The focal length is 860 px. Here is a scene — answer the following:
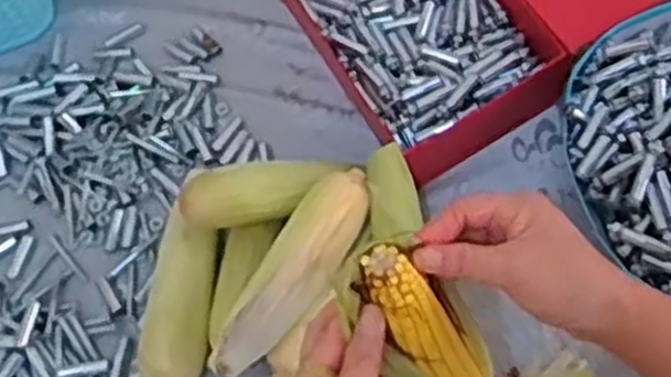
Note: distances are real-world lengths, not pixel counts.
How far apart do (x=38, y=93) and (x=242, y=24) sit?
0.679ft

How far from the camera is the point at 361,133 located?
0.844 meters

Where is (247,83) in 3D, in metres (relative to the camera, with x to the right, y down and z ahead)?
(-0.085, -0.107, 0.883)

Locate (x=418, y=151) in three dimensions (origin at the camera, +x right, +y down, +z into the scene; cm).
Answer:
(7.4, -3.3, 76.4)

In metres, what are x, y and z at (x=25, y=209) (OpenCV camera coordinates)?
(-0.279, 0.017, 0.857)

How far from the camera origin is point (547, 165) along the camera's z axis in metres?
0.798

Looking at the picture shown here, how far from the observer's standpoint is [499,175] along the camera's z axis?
80.4 centimetres

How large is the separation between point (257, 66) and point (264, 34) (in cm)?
3.9

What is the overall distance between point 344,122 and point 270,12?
15.7cm

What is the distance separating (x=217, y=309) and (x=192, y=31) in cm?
31.4

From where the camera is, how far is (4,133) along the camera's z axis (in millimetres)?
892

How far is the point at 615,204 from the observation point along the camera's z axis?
67.9 centimetres

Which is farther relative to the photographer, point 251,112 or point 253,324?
point 251,112

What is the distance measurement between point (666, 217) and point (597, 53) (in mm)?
164

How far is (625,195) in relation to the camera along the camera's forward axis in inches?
26.46

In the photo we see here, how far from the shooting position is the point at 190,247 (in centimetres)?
75.6

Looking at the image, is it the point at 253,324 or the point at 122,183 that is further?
the point at 122,183

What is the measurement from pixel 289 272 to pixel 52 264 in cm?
24.4

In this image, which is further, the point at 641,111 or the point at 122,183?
the point at 122,183

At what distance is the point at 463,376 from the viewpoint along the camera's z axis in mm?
536

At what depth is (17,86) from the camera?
910 mm
